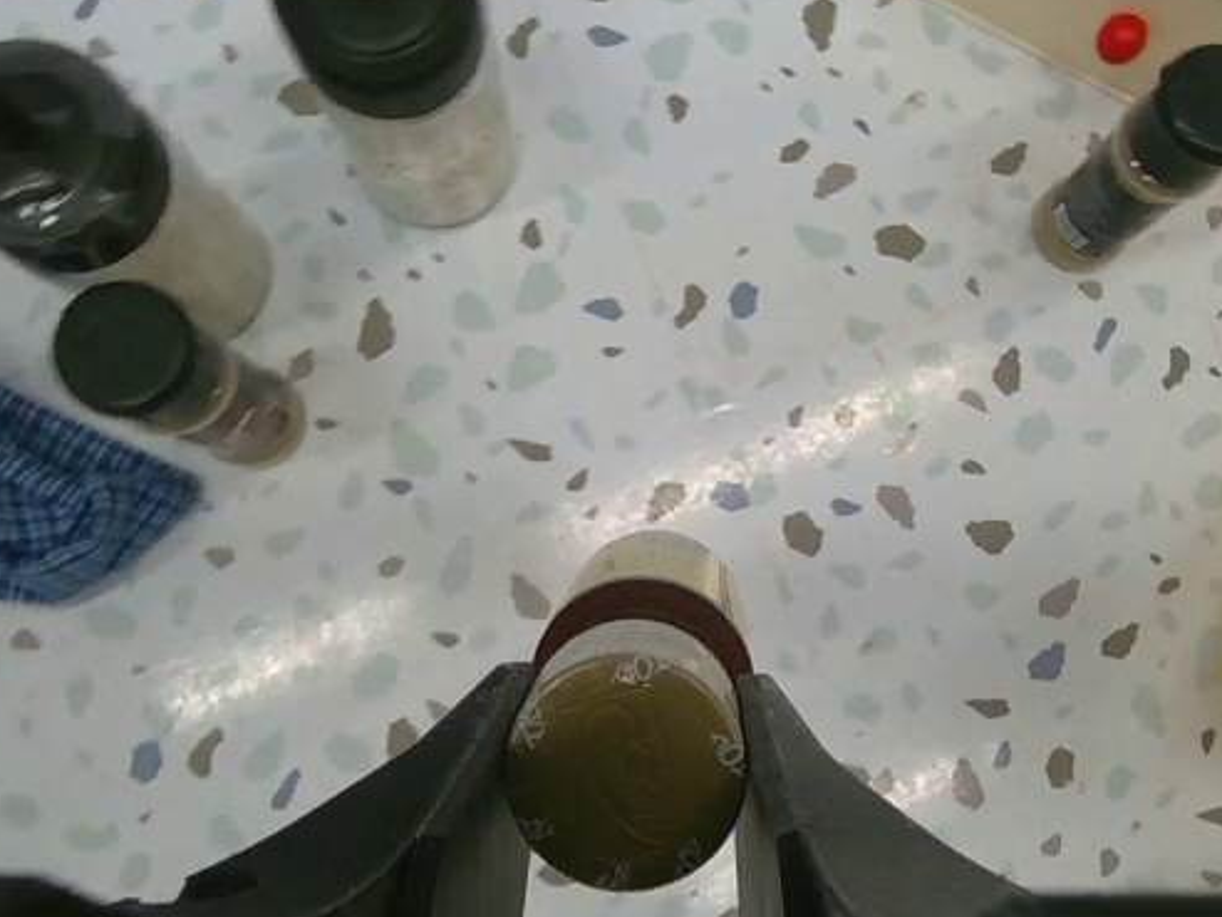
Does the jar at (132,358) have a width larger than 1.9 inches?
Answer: no
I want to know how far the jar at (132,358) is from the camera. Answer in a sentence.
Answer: The distance between the camera and the jar at (132,358) comes out to 10.8 inches.
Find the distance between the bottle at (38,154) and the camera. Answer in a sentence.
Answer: The distance between the lens and the bottle at (38,154) is 10.7 inches.
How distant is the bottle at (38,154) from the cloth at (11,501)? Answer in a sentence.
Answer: Measured in 3D, the distance from the cloth at (11,501) to the bottle at (38,154) is 5.1 inches.
